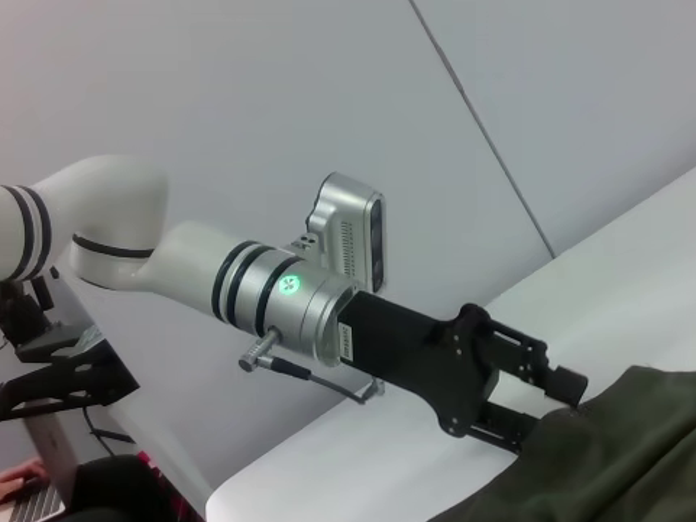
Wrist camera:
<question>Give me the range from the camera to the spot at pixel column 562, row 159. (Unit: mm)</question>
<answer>approx. 841 mm</answer>
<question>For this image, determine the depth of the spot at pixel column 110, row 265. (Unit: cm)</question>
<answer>approx. 56.7 cm</answer>
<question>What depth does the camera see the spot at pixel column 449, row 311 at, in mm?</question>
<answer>approx. 841 mm</answer>
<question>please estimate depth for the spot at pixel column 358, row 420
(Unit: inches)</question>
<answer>approx. 29.0 in</answer>
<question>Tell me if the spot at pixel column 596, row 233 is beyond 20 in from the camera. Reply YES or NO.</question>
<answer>YES</answer>
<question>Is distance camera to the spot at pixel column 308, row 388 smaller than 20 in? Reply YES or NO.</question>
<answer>NO</answer>
